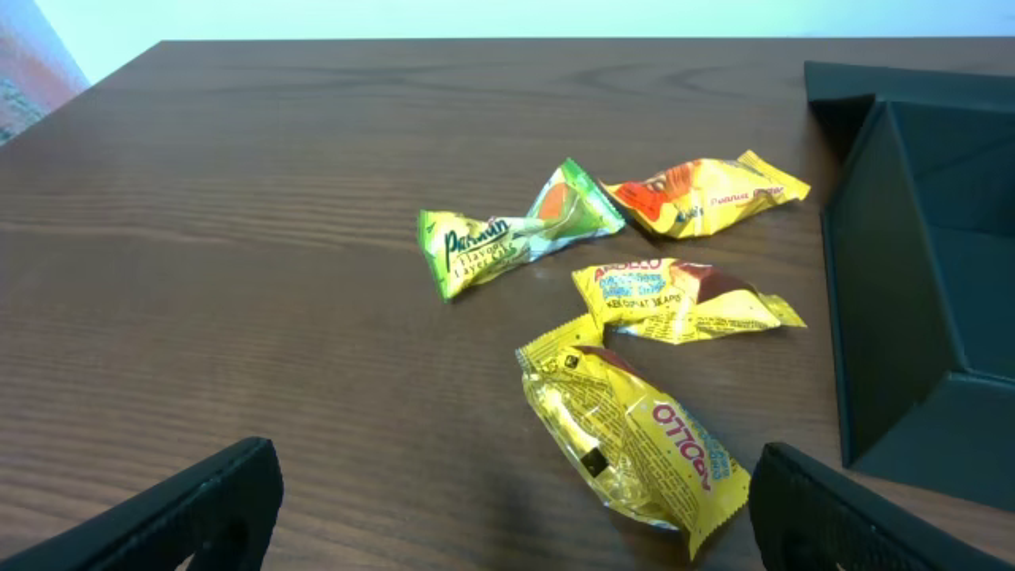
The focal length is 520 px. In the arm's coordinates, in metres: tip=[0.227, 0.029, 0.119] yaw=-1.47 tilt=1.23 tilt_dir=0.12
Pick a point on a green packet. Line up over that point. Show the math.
Green packet: pixel (473, 248)
Where the gripper would land: below the picture
Gap right in the picture ~ -0.026 m
Gap up in the picture ~ 0.178 m
Picture right, in the arm's axes = (cos(yaw), sin(yaw)) = (cos(-1.47), sin(-1.47)) = (0.101, -0.995)
Picture up, in the arm's axes = (-sin(yaw), cos(yaw)) = (0.995, 0.101)
Move = gap right * picture right + gap up * picture up = -0.026 * (0.101, -0.995) + 0.178 * (0.995, 0.101) = (0.174, 0.044) m
Goal = tip + move = (0.227, 0.029) + (0.174, 0.044) = (0.401, 0.073) m
Length of the move = sqrt(0.174**2 + 0.044**2) = 0.179 m
Lined up to begin with (within 0.02 m)? 0.179 >= 0.02, so no
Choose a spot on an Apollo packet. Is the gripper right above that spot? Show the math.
Apollo packet: pixel (674, 302)
Where the gripper would land: below the picture
Gap right in the picture ~ 0.079 m
Gap up in the picture ~ 0.137 m
Picture right, in the arm's axes = (cos(yaw), sin(yaw)) = (cos(-1.47), sin(-1.47)) = (0.101, -0.995)
Picture up, in the arm's axes = (-sin(yaw), cos(yaw)) = (0.995, 0.101)
Move = gap right * picture right + gap up * picture up = 0.079 * (0.101, -0.995) + 0.137 * (0.995, 0.101) = (0.144, -0.065) m
Goal = tip + move = (0.227, 0.029) + (0.144, -0.065) = (0.371, -0.036) m
Length of the move = sqrt(0.144**2 + (-0.065)**2) = 0.158 m
Lined up (within 0.02 m)? 0.158 >= 0.02, so no
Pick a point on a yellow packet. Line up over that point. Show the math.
Yellow packet: pixel (654, 465)
Where the gripper would land: below the picture
Gap right in the picture ~ 0.052 m
Gap up in the picture ~ 0.048 m
Picture right, in the arm's axes = (cos(yaw), sin(yaw)) = (cos(-1.47), sin(-1.47)) = (0.101, -0.995)
Picture up, in the arm's axes = (-sin(yaw), cos(yaw)) = (0.995, 0.101)
Move = gap right * picture right + gap up * picture up = 0.052 * (0.101, -0.995) + 0.048 * (0.995, 0.101) = (0.053, -0.047) m
Goal = tip + move = (0.227, 0.029) + (0.053, -0.047) = (0.280, -0.018) m
Length of the move = sqrt(0.053**2 + (-0.047)**2) = 0.071 m
Lined up to begin with (within 0.02 m)? 0.071 >= 0.02, so no
